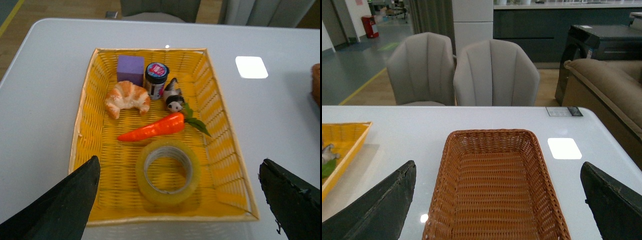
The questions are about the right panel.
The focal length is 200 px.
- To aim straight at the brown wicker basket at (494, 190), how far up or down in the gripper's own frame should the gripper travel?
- To bring the jaws onto the brown wicker basket at (494, 190) vertically in the wrist view, the gripper should travel 12.0 inches down.
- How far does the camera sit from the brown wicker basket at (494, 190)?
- The estimated depth of the brown wicker basket at (494, 190) from the camera is 18.5 inches.
